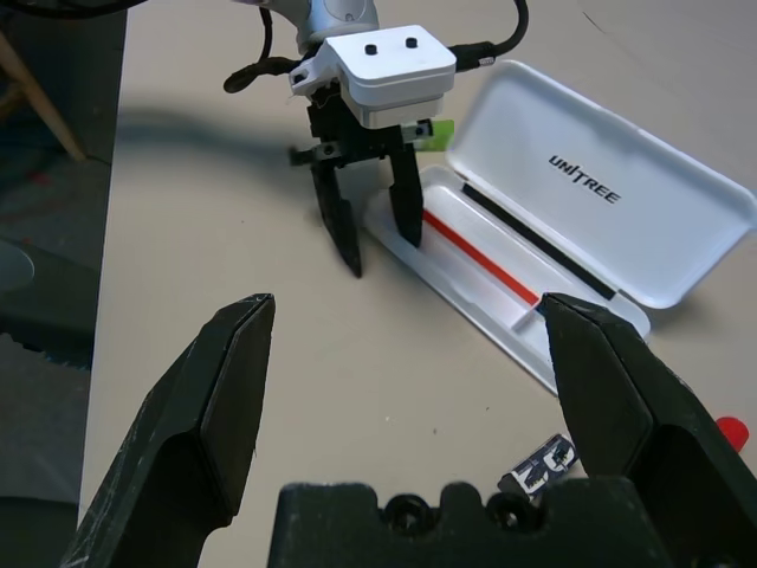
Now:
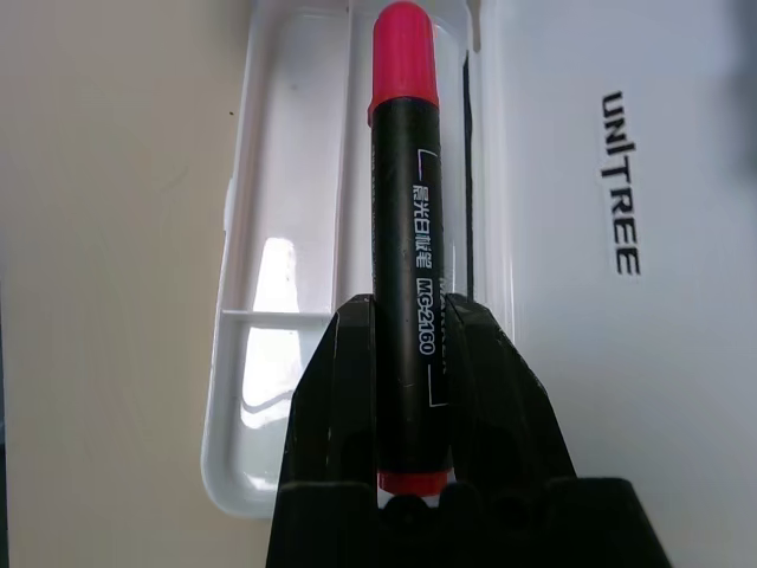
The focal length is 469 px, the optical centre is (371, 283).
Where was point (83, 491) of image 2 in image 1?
[140, 407]
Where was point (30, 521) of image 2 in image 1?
[104, 423]
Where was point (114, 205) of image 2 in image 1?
[172, 259]
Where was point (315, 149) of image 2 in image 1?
[290, 236]
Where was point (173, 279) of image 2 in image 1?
[205, 297]
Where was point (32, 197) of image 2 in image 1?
[123, 254]
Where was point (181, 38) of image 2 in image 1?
[217, 184]
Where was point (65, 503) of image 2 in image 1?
[128, 413]
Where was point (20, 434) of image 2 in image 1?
[103, 376]
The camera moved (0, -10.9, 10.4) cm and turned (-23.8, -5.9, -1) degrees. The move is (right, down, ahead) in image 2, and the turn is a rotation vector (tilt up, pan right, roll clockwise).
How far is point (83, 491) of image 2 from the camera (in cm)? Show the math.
In image 1: (140, 407)
Lens distortion: small
With the camera's turn undone = (140, 407) rotated by (23.8, 5.9, 1) degrees = (201, 204)
Parallax in y = 204 - 491 = -287 px
Pixels from centre = 204 - 283 = -79 px
Depth = (focal length · move down - pixels from centre · move ahead) / parallax = (469 · (-10.9) - (-79) · 10.4) / (-287) = (-5112.1 - (-821.6)) / (-287) = -4290.5 / (-287) = 14.9 cm
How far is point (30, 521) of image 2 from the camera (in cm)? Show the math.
In image 1: (104, 423)
Lens distortion: small
With the camera's turn undone = (104, 423) rotated by (23.8, 5.9, 1) degrees = (172, 218)
Parallax in y = 218 - 521 = -303 px
Pixels from centre = 218 - 283 = -65 px
Depth = (focal length · move down - pixels from centre · move ahead) / parallax = (469 · (-10.9) - (-65) · 10.4) / (-303) = (-5112.1 - (-676)) / (-303) = -4436.1 / (-303) = 14.6 cm
